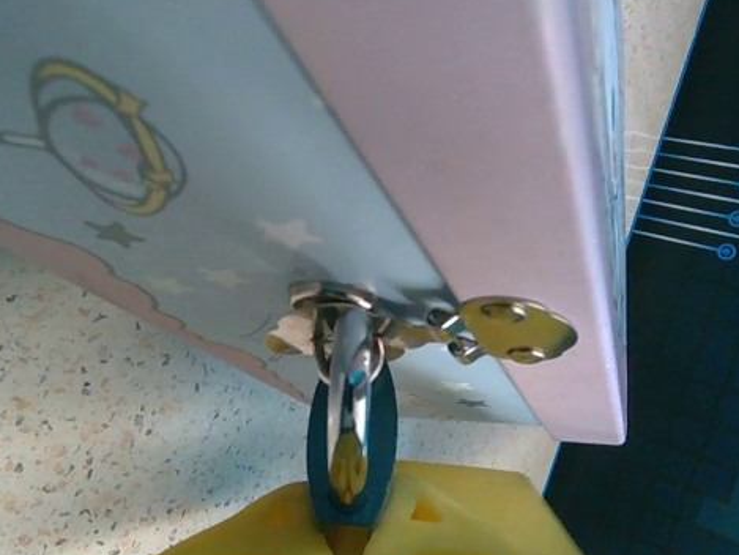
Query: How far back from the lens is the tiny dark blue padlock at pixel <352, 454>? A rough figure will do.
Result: ~7 cm
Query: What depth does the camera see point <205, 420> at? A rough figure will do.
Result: ~19 cm
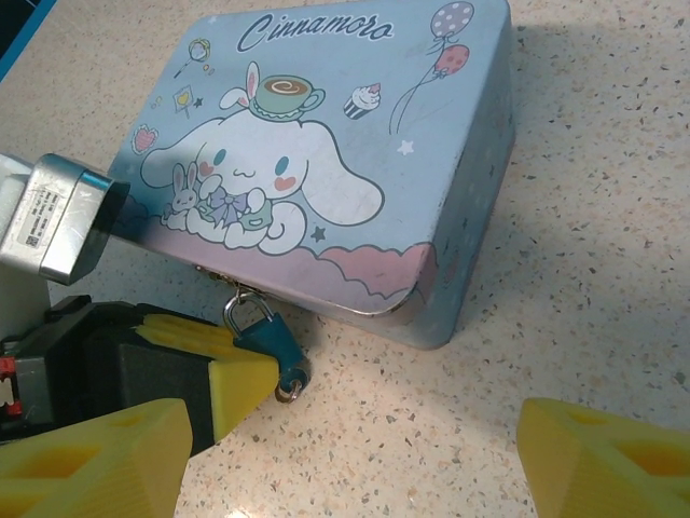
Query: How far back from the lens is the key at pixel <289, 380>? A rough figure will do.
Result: ~20 cm
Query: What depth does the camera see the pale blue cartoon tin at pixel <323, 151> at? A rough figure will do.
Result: ~16 cm
